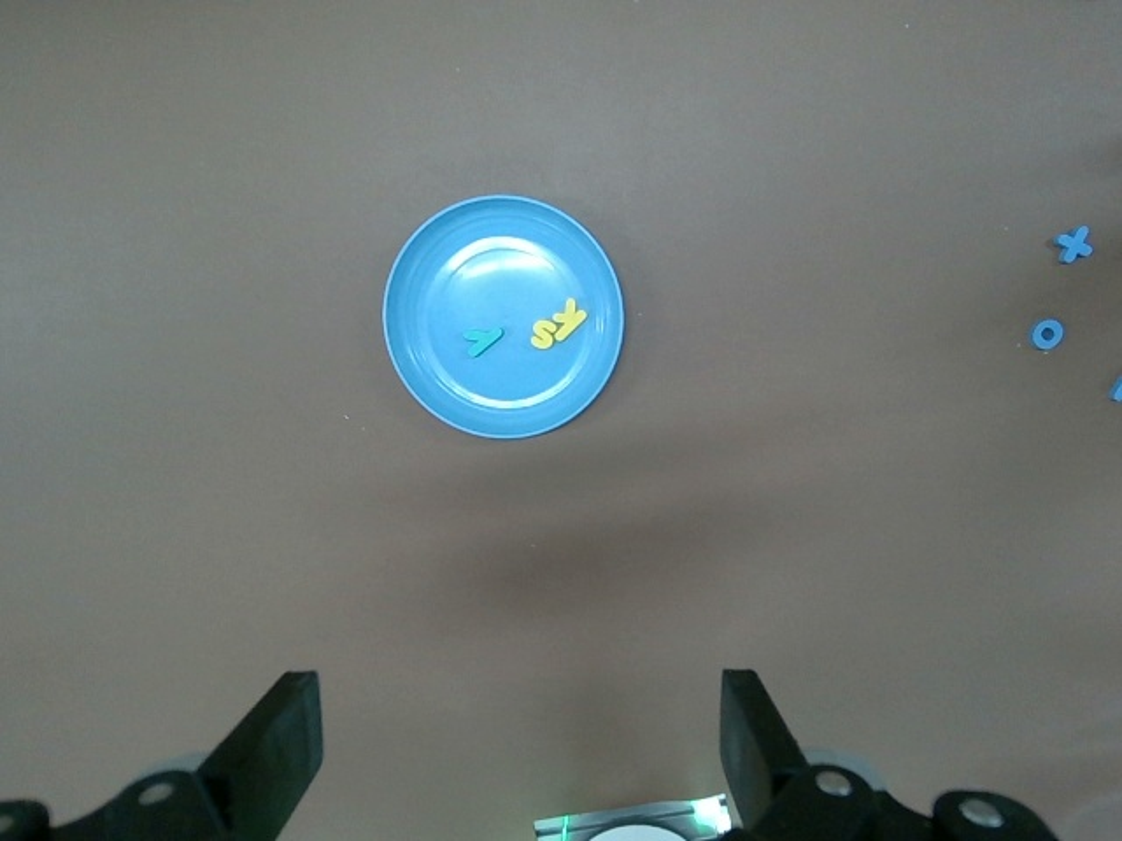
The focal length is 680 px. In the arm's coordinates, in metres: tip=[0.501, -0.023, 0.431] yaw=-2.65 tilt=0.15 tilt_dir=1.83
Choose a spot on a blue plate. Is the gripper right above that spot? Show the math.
Blue plate: pixel (504, 302)
Going straight down, the gripper lands at: (570, 386)
Gap right in the image ≈ -0.055 m
Gap up in the image ≈ 0.070 m
Image right, in the arm's axes = (cos(yaw), sin(yaw)) = (cos(-2.65), sin(-2.65)) = (-0.882, -0.472)
Image up, in the arm's axes = (-sin(yaw), cos(yaw)) = (0.472, -0.882)
Move = gap right × image right + gap up × image up = -0.055 × (-0.882, -0.472) + 0.070 × (0.472, -0.882) = (0.082, -0.036) m
New position = tip + move = (0.501, -0.023) + (0.082, -0.036) = (0.583, -0.059) m
Distance to move = √(0.082² + (-0.036)²) = 0.090 m
Lined up (within 0.02 m)? 0.090 ≥ 0.02, so no
